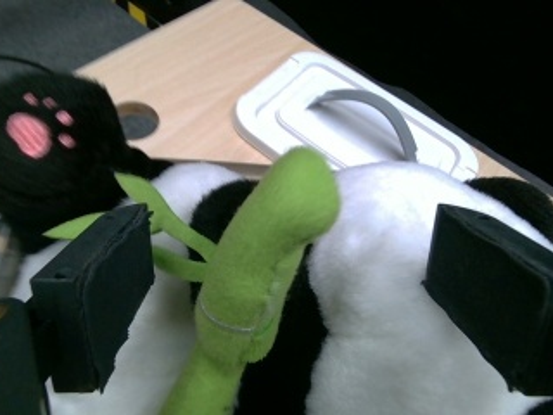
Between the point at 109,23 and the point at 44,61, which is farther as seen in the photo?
the point at 109,23

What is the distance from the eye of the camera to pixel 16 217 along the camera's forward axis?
0.144 meters

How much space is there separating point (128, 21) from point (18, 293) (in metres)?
1.537

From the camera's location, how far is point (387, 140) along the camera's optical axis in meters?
0.396

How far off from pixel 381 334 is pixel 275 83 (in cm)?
34.0

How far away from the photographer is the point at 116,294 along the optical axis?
0.250 feet

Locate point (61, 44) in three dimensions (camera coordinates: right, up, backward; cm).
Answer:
(-74.6, 56.7, -125.5)

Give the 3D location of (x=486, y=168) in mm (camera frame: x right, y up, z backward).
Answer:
(235, 44, -431)

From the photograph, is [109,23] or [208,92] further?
[109,23]

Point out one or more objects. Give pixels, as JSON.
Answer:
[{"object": "green stem", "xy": [254, 260]}]

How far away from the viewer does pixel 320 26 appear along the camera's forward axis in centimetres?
111.6

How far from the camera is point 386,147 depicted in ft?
1.283

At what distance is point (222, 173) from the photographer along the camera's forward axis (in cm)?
18.0

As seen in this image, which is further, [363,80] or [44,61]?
[44,61]

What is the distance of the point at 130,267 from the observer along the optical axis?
0.083 meters

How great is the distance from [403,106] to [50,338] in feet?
1.458

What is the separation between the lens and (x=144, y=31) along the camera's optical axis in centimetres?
138.8

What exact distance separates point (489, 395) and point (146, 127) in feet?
1.102
